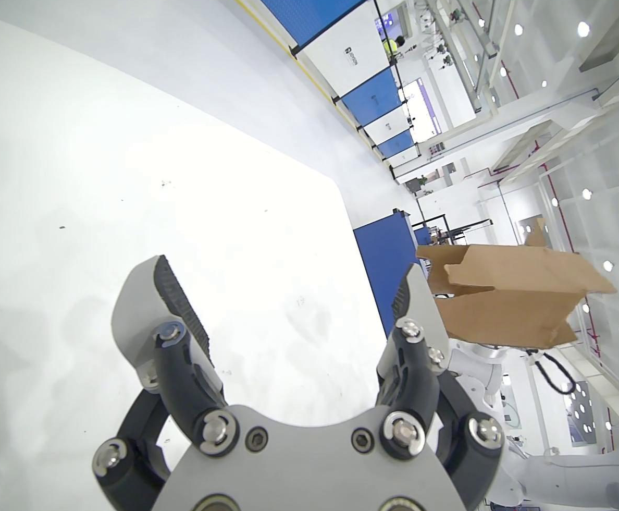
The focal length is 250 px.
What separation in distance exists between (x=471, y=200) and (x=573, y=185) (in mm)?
2280

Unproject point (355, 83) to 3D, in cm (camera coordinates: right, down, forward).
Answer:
(75.9, -286.4, 417.4)

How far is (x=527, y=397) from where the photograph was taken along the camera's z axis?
5701 millimetres

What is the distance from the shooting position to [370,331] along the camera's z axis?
0.676 meters

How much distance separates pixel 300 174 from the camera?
59.7 centimetres

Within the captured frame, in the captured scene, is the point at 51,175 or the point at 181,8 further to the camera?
the point at 181,8

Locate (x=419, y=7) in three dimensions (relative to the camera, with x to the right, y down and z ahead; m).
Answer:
(2.241, -5.081, 4.909)

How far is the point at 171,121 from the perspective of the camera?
30.1 centimetres

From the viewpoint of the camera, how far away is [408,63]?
17.866ft

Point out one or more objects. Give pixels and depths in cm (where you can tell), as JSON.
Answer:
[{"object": "carton", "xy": [510, 303]}, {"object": "table", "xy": [141, 167], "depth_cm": 25.0}]

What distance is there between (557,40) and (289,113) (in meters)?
5.519

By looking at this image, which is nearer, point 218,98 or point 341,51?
point 218,98

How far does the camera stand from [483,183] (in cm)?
700.6

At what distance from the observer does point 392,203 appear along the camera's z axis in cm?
597.2

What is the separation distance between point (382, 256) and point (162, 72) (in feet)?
4.803

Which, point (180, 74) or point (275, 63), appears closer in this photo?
point (180, 74)

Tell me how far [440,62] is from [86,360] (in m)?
7.433

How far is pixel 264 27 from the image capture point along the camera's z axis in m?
2.694
